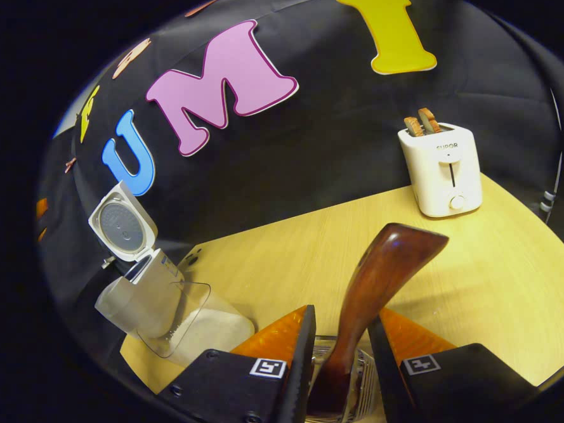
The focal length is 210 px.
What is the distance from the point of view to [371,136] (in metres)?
0.427

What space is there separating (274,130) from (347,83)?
219mm

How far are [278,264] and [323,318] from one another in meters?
0.206

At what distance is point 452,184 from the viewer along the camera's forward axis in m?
0.252

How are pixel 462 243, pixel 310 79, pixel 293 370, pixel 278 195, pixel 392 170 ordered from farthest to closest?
pixel 278 195
pixel 392 170
pixel 310 79
pixel 462 243
pixel 293 370

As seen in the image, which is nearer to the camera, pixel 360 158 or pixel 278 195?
pixel 360 158

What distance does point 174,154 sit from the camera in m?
0.552

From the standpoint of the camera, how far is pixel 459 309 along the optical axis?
144 mm

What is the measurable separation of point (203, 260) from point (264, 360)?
0.682 meters

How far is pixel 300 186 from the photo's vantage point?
567 millimetres

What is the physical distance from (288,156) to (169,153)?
38.4 cm

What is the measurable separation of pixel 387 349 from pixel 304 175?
514 millimetres

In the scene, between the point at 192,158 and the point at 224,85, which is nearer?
the point at 224,85

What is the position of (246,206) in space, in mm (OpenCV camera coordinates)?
(-113, -18, 634)

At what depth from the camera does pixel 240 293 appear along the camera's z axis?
414 millimetres

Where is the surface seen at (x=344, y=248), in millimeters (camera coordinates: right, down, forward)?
(122, 84, 384)

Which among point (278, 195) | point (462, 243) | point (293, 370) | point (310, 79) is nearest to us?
point (293, 370)

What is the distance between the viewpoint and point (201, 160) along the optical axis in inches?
21.81

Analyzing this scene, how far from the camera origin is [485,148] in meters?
0.290

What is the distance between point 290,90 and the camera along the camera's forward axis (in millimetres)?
370

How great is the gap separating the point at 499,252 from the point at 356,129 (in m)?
0.421

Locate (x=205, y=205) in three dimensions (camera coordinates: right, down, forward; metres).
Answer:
(-0.260, -0.026, 0.651)
